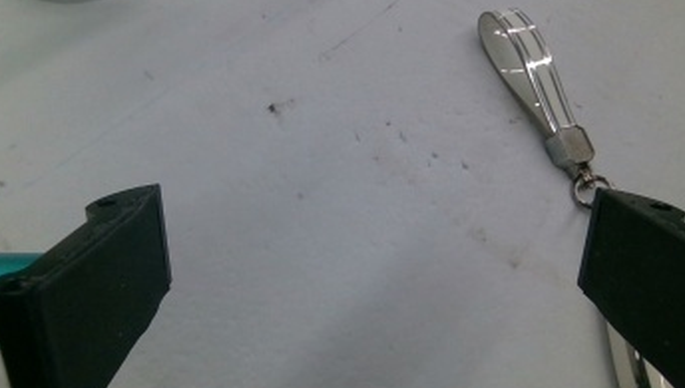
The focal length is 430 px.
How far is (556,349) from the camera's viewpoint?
16.4 cm

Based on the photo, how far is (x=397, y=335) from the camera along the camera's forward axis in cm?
15.7

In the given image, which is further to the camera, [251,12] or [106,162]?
[251,12]

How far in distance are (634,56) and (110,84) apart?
0.906ft

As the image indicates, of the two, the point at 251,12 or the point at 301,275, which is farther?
the point at 251,12

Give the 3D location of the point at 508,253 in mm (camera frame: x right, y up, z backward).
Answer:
(67, -24, -178)

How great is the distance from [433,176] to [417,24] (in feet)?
0.302

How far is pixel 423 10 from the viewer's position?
23.4cm

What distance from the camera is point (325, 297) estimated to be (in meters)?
0.159

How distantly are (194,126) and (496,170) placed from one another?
0.134 meters

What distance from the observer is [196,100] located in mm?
186

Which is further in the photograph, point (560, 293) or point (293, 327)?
point (560, 293)

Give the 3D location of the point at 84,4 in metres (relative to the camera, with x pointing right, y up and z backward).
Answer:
(-0.124, 0.091, -0.200)

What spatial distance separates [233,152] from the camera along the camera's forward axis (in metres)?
0.178

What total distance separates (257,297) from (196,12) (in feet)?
0.472

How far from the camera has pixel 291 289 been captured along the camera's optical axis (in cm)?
15.8

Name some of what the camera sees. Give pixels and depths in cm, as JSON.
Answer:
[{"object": "strap", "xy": [528, 58], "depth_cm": 20.4}]

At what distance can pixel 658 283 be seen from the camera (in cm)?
7.9
